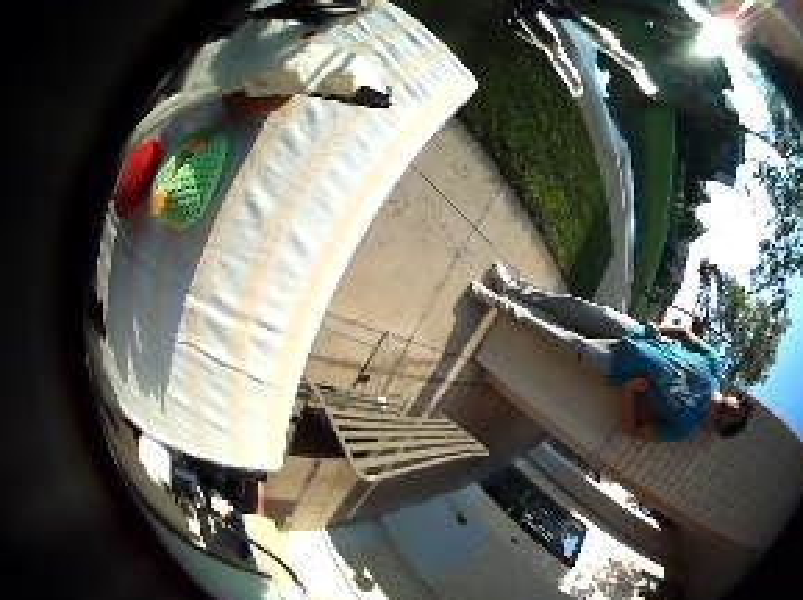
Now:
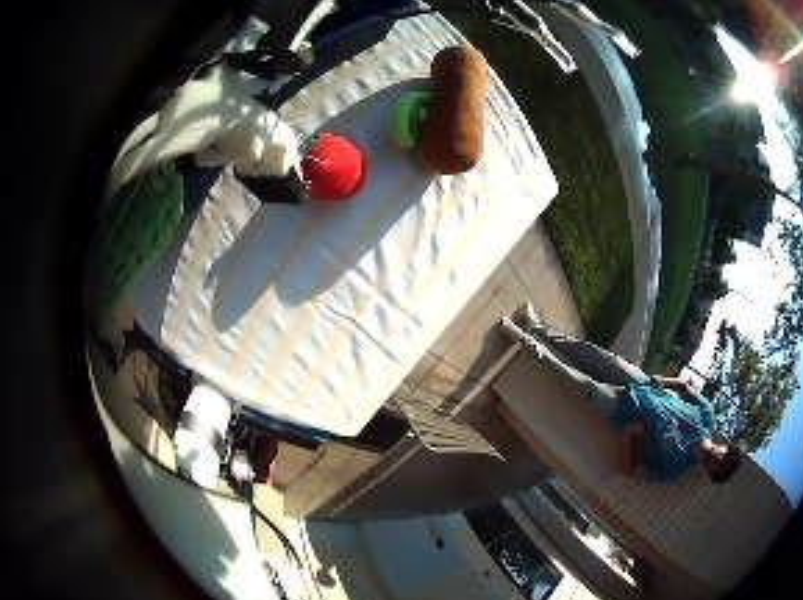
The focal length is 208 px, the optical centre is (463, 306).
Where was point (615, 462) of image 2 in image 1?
[619, 423]
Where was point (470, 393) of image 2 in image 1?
[453, 368]
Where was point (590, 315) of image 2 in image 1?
[569, 266]
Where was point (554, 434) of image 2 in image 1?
[548, 400]
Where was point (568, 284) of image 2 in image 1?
[539, 236]
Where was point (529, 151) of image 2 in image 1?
[413, 36]
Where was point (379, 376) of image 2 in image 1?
[261, 403]
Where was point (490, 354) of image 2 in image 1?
[466, 324]
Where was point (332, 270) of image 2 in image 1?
[160, 281]
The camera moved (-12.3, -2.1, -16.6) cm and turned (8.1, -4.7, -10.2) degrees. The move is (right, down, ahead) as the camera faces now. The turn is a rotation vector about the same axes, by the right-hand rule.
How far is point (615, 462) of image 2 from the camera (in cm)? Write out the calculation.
Same point in image 1: (619, 423)
Lens distortion: too large to triangulate
Depth ≈ 90.4 cm
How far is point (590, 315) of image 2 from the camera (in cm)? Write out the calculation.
Same point in image 1: (569, 266)
Lens distortion: too large to triangulate
Depth ≈ 224.8 cm
